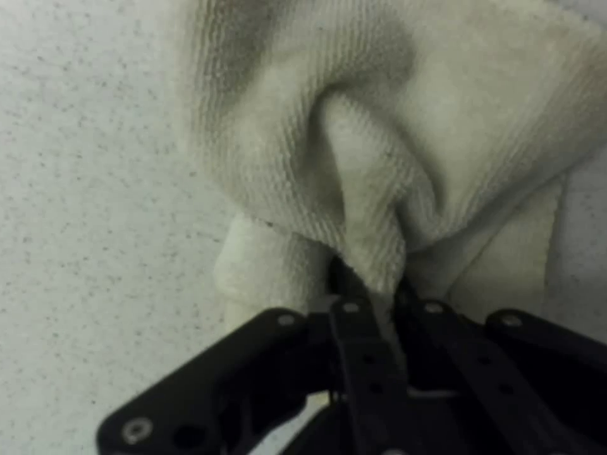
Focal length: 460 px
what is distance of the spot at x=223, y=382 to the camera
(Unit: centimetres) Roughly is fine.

approx. 10cm

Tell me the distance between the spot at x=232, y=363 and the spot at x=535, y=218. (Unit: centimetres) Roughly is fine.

approx. 11cm

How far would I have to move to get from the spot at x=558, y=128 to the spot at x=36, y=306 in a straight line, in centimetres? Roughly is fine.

approx. 20cm

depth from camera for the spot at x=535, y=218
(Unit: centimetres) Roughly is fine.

approx. 16cm

